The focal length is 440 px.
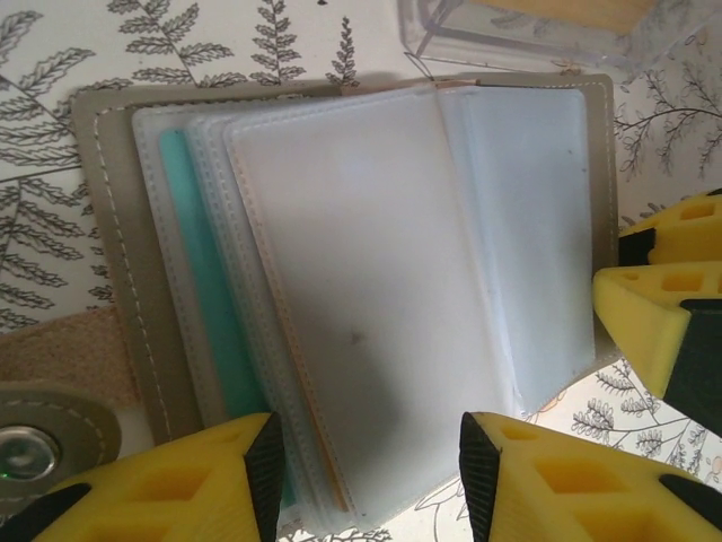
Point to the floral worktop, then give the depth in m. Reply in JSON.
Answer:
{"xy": [45, 68], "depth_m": 0.083}

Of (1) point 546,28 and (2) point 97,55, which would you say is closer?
(2) point 97,55

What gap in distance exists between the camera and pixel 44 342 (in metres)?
0.083

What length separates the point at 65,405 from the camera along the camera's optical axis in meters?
0.082

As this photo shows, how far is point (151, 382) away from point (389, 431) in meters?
0.054

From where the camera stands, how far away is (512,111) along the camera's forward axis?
0.127 metres

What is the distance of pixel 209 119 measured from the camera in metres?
0.087

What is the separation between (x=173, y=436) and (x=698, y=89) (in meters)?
0.246

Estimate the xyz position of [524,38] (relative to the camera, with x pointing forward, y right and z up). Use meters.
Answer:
(0.140, 0.051, 0.075)

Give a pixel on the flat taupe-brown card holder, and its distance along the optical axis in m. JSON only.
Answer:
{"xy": [372, 272], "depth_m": 0.102}

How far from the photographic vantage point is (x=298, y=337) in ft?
0.306

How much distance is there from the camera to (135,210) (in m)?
0.090

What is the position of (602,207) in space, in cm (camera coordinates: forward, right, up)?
(15.5, 8.5, 2.3)

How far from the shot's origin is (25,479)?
8.0 cm

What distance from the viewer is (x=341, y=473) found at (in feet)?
0.322

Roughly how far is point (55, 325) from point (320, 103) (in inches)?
2.75

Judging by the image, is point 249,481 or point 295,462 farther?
point 295,462

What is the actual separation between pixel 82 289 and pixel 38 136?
30 millimetres
